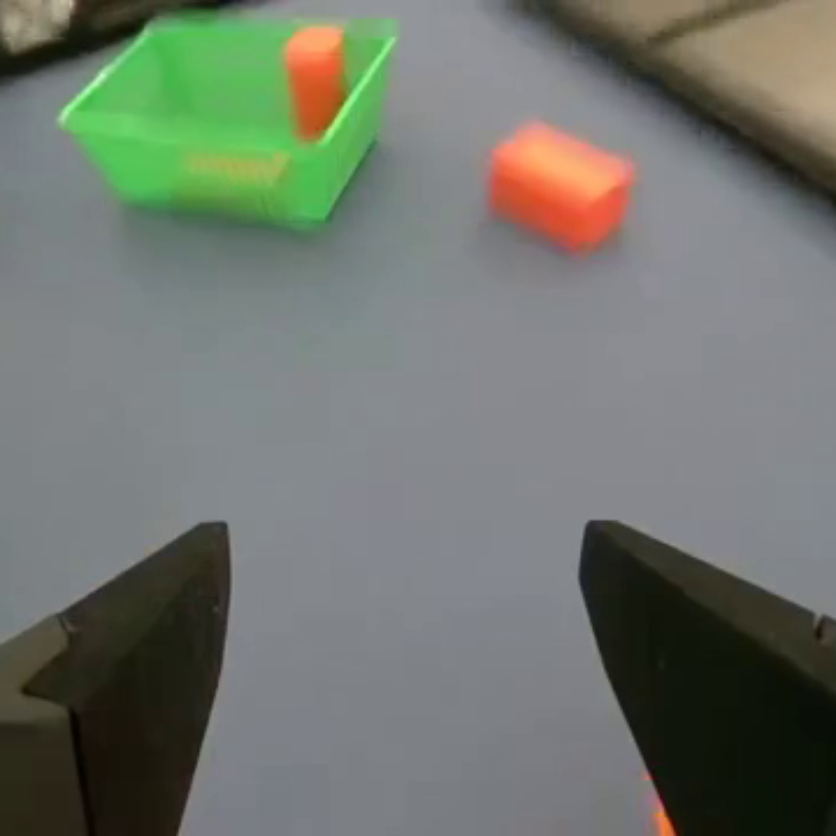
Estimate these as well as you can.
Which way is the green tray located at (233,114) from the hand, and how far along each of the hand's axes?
7.3 cm left, 7.0 cm up and 39.1 cm forward to get there.
